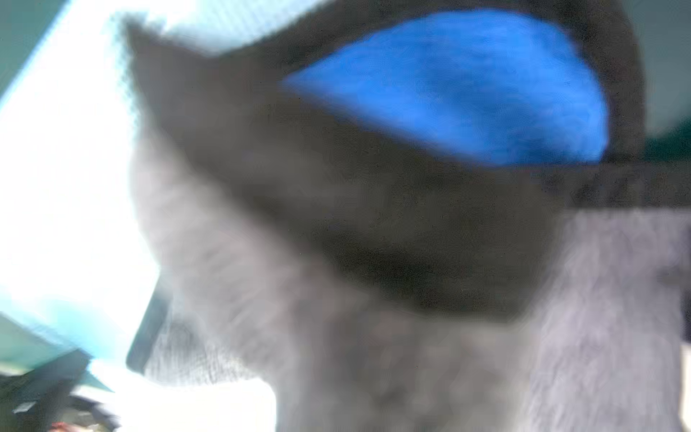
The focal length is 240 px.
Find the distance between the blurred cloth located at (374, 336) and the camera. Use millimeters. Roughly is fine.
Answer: 79
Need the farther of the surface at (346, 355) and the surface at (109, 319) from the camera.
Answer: surface at (109, 319)
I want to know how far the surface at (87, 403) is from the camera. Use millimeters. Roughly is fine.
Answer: 268
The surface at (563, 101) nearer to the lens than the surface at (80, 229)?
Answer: yes
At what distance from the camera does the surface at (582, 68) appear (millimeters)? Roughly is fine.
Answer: 64
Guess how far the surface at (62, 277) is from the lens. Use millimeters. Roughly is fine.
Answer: 152
